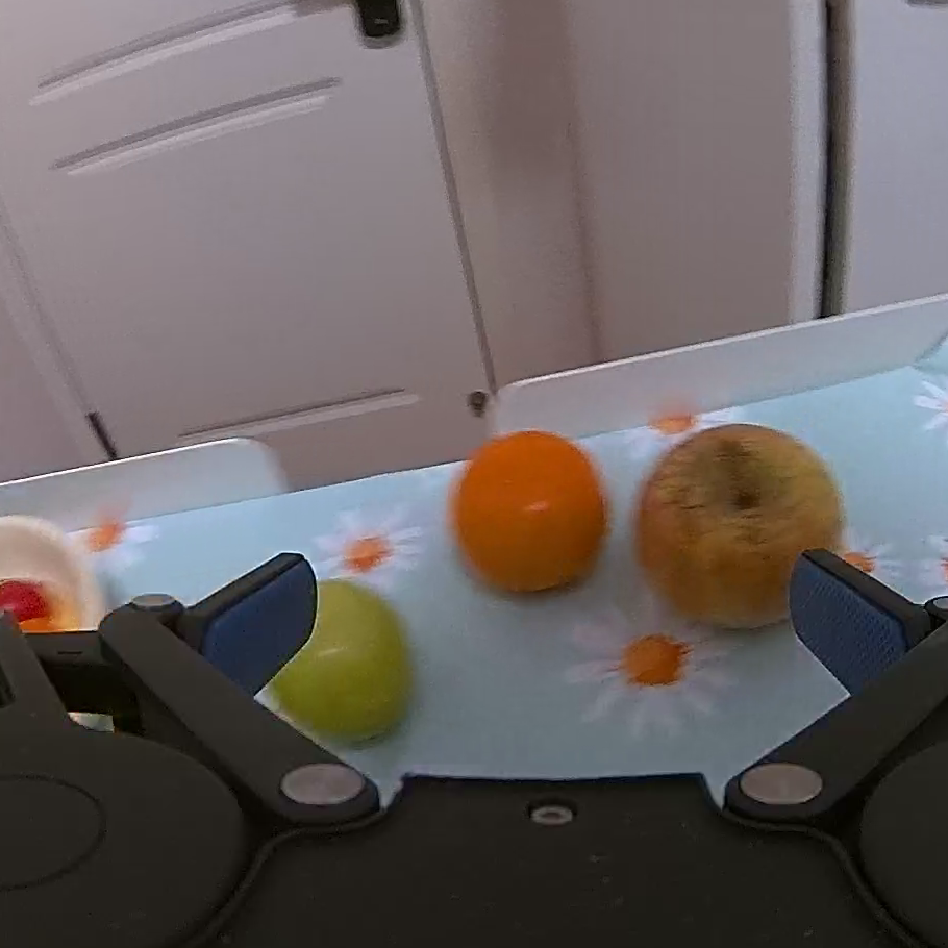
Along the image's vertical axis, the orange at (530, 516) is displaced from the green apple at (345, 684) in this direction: up.
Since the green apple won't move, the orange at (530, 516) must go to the left in the image to meet it.
